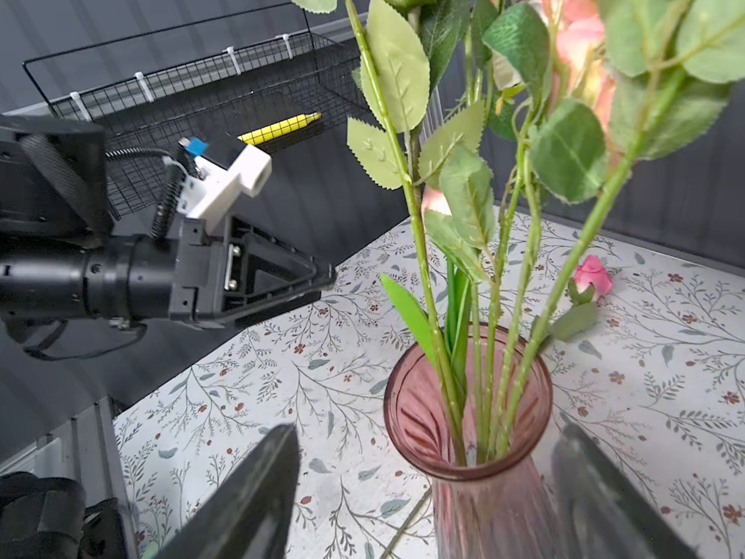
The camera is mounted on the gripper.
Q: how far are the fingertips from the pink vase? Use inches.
7.3
